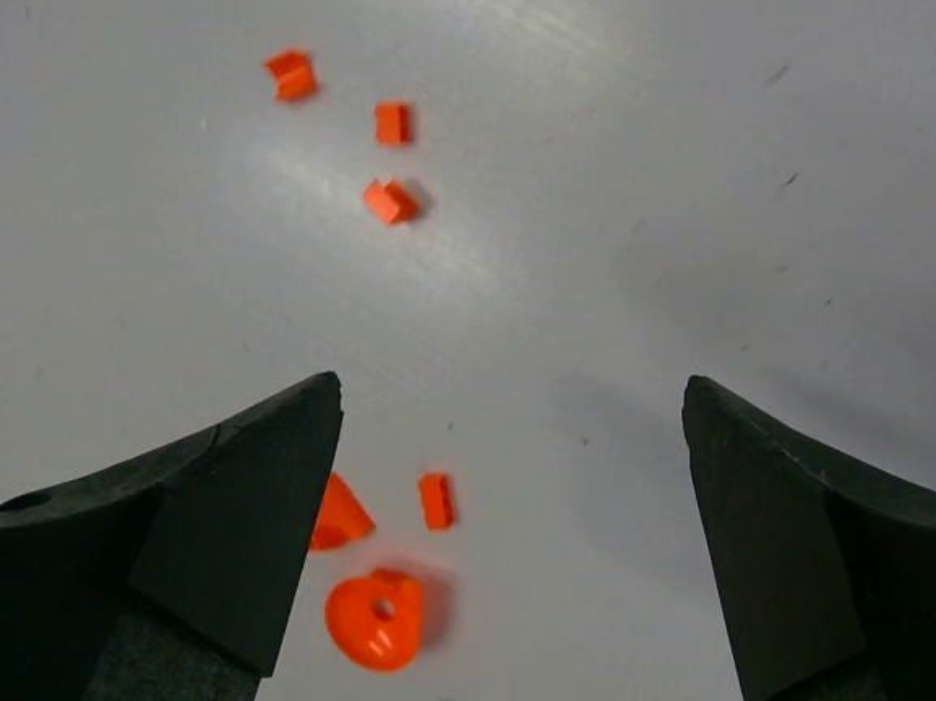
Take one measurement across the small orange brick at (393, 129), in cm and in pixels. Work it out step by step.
Actual span ≈ 1.6 cm
Edge pixels: (393, 103), (393, 145)
Apparent span = 145 − 103 = 42 px
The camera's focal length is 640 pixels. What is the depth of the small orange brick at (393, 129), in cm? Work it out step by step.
Distance from the camera = focal length × actual span / apparent span = 640 × 1.6 / 42 = 24.4 cm
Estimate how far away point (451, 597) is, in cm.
29.1
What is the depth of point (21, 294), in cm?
32.9
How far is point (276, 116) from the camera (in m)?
0.267
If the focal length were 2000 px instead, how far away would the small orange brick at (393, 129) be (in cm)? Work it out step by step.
Distance from the camera = focal length × actual span / apparent span = 2000 × 1.6 / 42 = 76.2 cm
